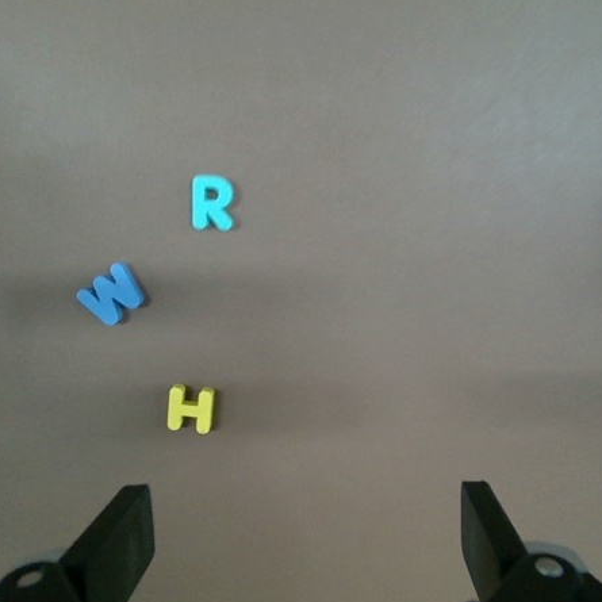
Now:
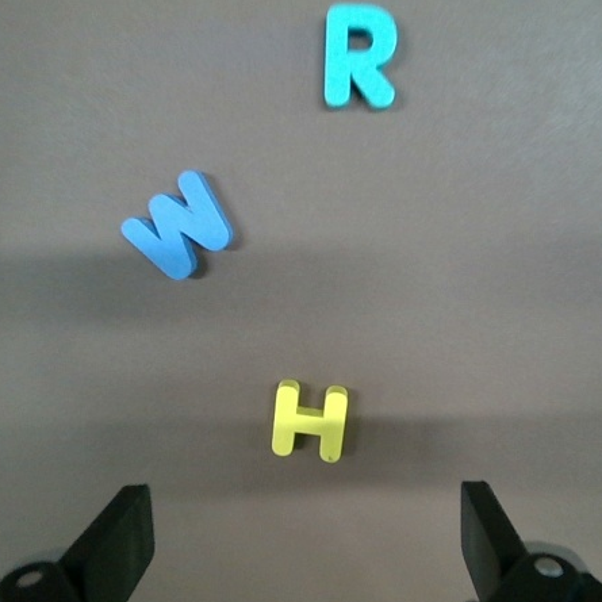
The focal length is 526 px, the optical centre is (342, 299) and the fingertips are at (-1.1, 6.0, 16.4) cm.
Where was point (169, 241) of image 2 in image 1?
[105, 303]
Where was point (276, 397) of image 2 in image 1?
[170, 395]
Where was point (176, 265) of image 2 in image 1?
[109, 317]
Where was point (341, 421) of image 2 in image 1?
[209, 408]
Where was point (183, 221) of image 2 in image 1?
[113, 291]
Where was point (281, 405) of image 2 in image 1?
[172, 400]
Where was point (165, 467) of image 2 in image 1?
[103, 440]
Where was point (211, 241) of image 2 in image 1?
[130, 303]
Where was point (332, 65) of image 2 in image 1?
[196, 207]
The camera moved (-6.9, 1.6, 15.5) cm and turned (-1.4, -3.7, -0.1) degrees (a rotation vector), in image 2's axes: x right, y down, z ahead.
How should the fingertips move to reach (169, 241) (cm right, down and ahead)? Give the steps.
Same point in image 1: (105, 303)
Lens distortion: small
With the camera's turn undone = (105, 303) rotated by (1.4, 3.7, 0.1) degrees = (145, 290)
Parallax in y = 290 - 241 = 49 px
Pixels from centre = 290 - 299 = -9 px
Depth = (focal length * move down - pixels from centre * move ahead) / parallax = (526 * 1.6 - (-9) * 15.5) / 49 = (841.6 - (-139.5)) / 49 = 981.1 / 49 = 20.0 cm
Right of the camera = (x - centre x) * depth / focal length = (169 - 342) * 20.0 / 526 = -6.6 cm
Down from the camera = (y - centre y) * depth / focal length = (241 - 299) * 20.0 / 526 = -2.2 cm
Offset = (right, down, depth) - fingertips = (-6.6, -2.2, 20.0) - (-1.1, 6.0, 16.4) = (-5.5, -8.2, 3.6) cm
Would closing now pinch that exact spot? no
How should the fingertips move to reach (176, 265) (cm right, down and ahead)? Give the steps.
Same point in image 1: (109, 317)
Lens distortion: small
With the camera's turn undone = (109, 317) rotated by (1.4, 3.7, 0.1) degrees = (149, 303)
Parallax in y = 303 - 265 = 38 px
Pixels from centre = 303 - 299 = 4 px
Depth = (focal length * move down - pixels from centre * move ahead) / parallax = (526 * 1.6 - 4 * 15.5) / 38 = (841.6 - 62) / 38 = 779.6 / 38 = 20.5 cm
Right of the camera = (x - centre x) * depth / focal length = (176 - 342) * 20.5 / 526 = -6.5 cm
Down from the camera = (y - centre y) * depth / focal length = (265 - 299) * 20.5 / 526 = -1.3 cm
Offset = (right, down, depth) - fingertips = (-6.5, -1.3, 20.5) - (-1.1, 6.0, 16.4) = (-5.4, -7.3, 4.1) cm
Would closing now pinch that exact spot? no
